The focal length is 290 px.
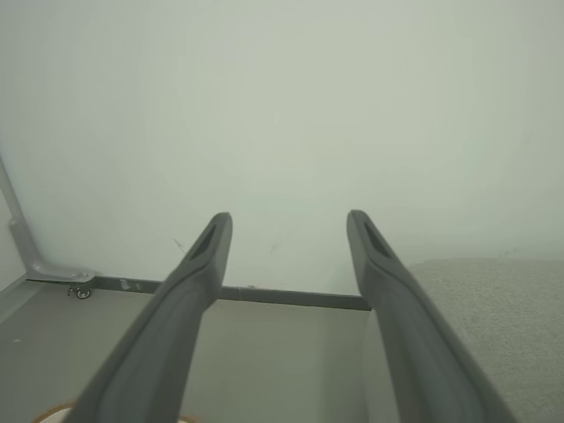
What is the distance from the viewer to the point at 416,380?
58 mm

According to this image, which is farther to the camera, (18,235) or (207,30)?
(18,235)

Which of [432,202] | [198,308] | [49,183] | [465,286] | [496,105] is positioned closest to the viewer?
[198,308]

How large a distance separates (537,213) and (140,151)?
949 millimetres

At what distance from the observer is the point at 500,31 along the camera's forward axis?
0.528 metres

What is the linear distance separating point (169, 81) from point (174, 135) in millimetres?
115

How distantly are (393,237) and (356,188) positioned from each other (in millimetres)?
163

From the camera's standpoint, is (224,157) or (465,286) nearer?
(465,286)

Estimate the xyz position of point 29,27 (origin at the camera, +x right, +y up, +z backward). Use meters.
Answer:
(-0.572, 0.419, -0.647)

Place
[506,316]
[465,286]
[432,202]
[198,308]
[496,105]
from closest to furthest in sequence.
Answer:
[198,308], [506,316], [465,286], [496,105], [432,202]

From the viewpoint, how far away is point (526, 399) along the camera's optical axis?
0.778 ft

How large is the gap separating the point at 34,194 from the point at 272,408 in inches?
34.87

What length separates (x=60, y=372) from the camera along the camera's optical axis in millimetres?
652

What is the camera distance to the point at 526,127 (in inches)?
23.06

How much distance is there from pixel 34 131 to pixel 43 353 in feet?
1.912

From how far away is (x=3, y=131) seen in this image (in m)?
0.759

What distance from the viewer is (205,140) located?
0.696 metres

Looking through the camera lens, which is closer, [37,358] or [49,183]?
[37,358]

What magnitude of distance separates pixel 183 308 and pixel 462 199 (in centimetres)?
73.8

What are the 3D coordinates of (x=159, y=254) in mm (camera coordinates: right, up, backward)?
(-368, -129, -860)

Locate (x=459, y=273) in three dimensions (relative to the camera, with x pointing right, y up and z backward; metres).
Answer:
(0.254, -0.089, -0.412)

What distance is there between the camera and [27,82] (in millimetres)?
699

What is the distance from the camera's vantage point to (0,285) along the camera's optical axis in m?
0.779
